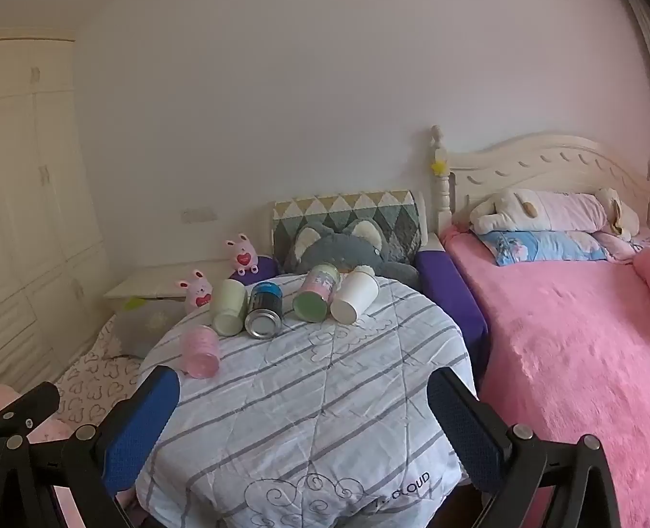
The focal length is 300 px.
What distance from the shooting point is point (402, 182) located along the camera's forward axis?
4.574 ft

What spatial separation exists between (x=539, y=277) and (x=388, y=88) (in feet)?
3.44

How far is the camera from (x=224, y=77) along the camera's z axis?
130.5 centimetres

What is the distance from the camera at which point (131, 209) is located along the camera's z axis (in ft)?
5.56

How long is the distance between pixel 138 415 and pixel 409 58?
1.57m

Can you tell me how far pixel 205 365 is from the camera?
416 millimetres

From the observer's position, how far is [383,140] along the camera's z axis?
4.370ft

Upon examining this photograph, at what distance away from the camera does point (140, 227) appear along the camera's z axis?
5.684ft

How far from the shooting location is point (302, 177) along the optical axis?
146.3 cm

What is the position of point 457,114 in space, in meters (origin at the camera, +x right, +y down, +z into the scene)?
(0.649, -0.728, 1.214)

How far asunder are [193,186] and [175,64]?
78.9 centimetres

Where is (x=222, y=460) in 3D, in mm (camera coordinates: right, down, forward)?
(-117, 229, 278)

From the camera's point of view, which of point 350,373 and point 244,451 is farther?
point 350,373

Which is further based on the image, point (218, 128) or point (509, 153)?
point (218, 128)

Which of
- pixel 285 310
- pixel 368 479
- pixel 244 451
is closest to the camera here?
pixel 368 479

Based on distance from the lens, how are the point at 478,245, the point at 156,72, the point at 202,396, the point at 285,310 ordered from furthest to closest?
the point at 156,72 > the point at 478,245 > the point at 285,310 > the point at 202,396

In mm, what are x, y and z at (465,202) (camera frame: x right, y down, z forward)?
(695, -310, 1337)

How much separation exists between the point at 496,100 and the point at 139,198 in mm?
2166

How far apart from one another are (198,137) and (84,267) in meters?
1.27

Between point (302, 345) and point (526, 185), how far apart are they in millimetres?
1415

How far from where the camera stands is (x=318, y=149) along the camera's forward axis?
4.579ft

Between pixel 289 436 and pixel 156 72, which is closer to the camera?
pixel 289 436

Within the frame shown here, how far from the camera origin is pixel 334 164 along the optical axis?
1415mm
